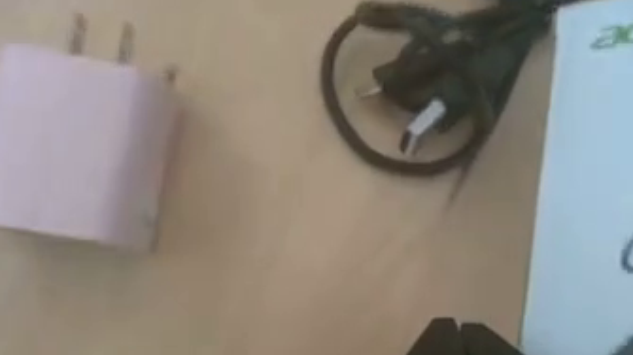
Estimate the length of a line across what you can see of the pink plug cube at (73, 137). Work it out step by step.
Physical span ≈ 4.3 cm
Opposite edges: (55, 236), (89, 58)
Apparent span = √((89 − 55)² + (236 − 58)²) = 181 px
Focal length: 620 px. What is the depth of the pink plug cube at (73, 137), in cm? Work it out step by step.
Distance from the camera = focal length × physical span ÷ apparent span = 620 × 4.3 ÷ 181 = 14.7 cm
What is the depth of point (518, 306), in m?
0.174
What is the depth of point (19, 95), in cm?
14.3
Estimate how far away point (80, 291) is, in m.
0.164
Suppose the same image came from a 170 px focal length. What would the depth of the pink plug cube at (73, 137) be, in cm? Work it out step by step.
Distance from the camera = focal length × physical span ÷ apparent span = 170 × 4.3 ÷ 181 = 4.0 cm
